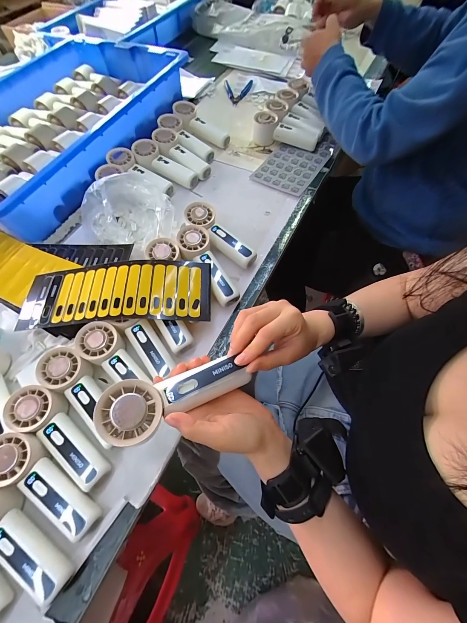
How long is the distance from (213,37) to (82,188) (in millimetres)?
1263

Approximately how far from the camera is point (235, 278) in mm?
493

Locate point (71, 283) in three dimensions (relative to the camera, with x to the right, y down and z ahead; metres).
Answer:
(-0.270, -0.047, 0.449)

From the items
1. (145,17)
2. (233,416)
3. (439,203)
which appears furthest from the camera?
(145,17)

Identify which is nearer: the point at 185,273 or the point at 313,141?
the point at 185,273

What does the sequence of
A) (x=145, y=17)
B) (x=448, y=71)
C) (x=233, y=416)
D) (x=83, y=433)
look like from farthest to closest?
(x=145, y=17) → (x=448, y=71) → (x=83, y=433) → (x=233, y=416)

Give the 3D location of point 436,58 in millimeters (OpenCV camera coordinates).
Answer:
(360, -449, 478)

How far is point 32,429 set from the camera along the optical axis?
1.124ft

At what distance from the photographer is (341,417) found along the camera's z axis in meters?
0.41

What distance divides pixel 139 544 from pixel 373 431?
1.995ft

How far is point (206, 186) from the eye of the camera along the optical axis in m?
0.63

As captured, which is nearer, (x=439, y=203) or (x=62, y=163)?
(x=62, y=163)

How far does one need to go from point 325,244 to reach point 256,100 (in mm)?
514

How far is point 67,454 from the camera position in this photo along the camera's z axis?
340 mm

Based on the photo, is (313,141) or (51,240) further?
(313,141)

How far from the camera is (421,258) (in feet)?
2.17

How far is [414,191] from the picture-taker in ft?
2.00

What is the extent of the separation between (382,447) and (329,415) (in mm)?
134

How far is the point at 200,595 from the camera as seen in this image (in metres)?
0.85

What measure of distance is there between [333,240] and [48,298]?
88.2cm

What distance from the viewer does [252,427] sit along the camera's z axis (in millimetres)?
261

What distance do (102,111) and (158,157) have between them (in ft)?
1.07

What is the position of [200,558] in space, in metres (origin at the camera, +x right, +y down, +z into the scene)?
(-0.109, 0.818, 0.891)
